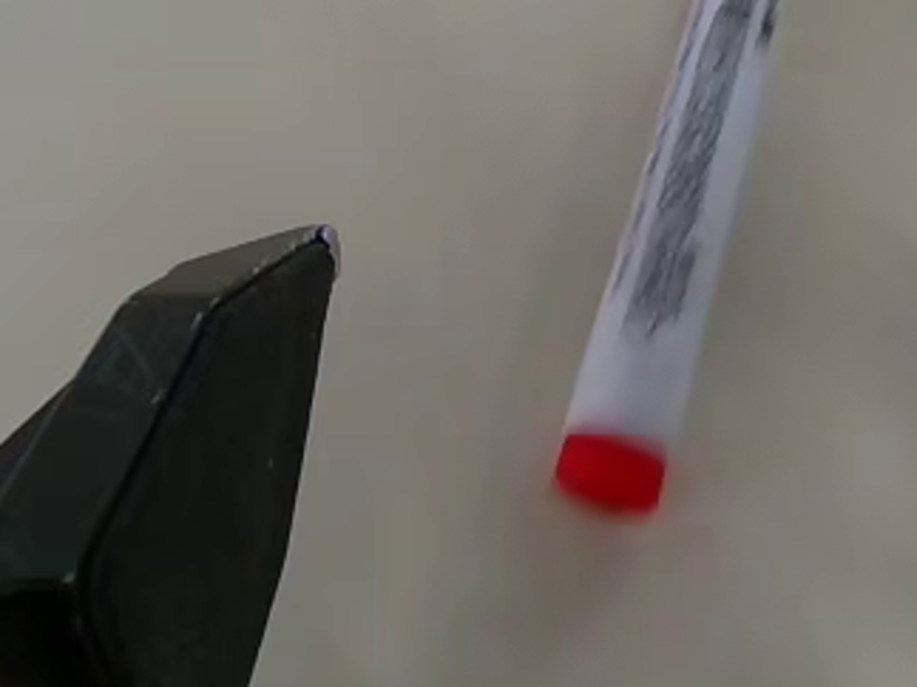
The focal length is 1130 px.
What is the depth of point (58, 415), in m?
0.067
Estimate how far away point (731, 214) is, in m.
0.156
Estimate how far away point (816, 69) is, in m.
0.175
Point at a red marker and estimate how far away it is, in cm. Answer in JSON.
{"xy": [631, 398], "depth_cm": 14.0}
